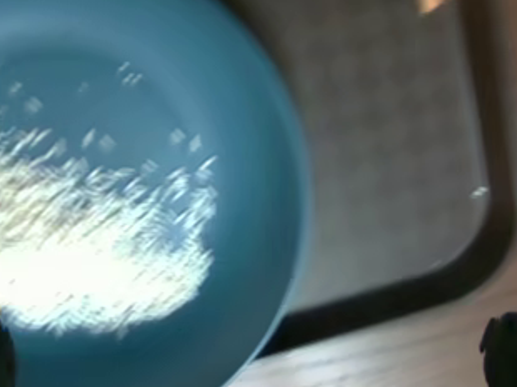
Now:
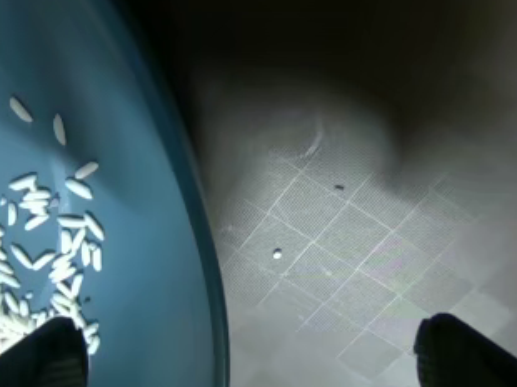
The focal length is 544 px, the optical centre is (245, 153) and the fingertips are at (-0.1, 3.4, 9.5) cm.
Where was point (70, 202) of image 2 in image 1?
[201, 178]
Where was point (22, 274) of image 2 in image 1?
[167, 228]
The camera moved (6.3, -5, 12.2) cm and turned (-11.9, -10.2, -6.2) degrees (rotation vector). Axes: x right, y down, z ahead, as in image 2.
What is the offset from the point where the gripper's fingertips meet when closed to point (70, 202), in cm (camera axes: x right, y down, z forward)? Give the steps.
In image 1: (201, 178)
Lens distortion: small
With the camera's turn undone = (201, 178) rotated by (11.9, 10.2, 6.2) degrees = (302, 64)
Disparity in x = 302 − 70 = 232 px
Pixels from centre = 302 − 245 = 57 px
Depth = (focal length × move right − pixels from centre × move ahead) / disparity = (544 × 6.3 − 57 × 12.2) / 232 = (3427.2 − 695.4) / 232 = 2731.8 / 232 = 11.8 cm
Right of the camera = (x − centre x) × depth / focal length = (70 − 245) × 11.8 / 544 = -3.8 cm
Down from the camera = (y − centre y) × depth / focal length = (202 − 153) × 11.8 / 544 = 1.1 cm
From the fingertips = (right, down, depth) − fingertips = (-3.8, 1.1, 11.8) − (-0.1, 3.4, 9.5) = (-3.7, -2.3, 2.3) cm
Between the fingers? no
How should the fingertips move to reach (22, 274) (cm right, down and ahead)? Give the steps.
In image 1: (167, 228)
Lens distortion: small
With the camera's turn undone = (167, 228) rotated by (11.9, 10.2, 6.2) degrees = (263, 111)
Disparity in x = 263 − 22 = 241 px
Pixels from centre = 263 − 245 = 18 px
Depth = (focal length × move right − pixels from centre × move ahead) / disparity = (544 × 6.3 − 18 × 12.2) / 241 = (3427.2 − 219.6) / 241 = 3207.6 / 241 = 13.3 cm
Right of the camera = (x − centre x) × depth / focal length = (22 − 245) × 13.3 / 544 = -5.5 cm
Down from the camera = (y − centre y) × depth / focal length = (274 − 153) × 13.3 / 544 = 3.0 cm
From the fingertips = (right, down, depth) − fingertips = (-5.5, 3.0, 13.3) − (-0.1, 3.4, 9.5) = (-5.4, -0.4, 3.8) cm
Between the fingers? no
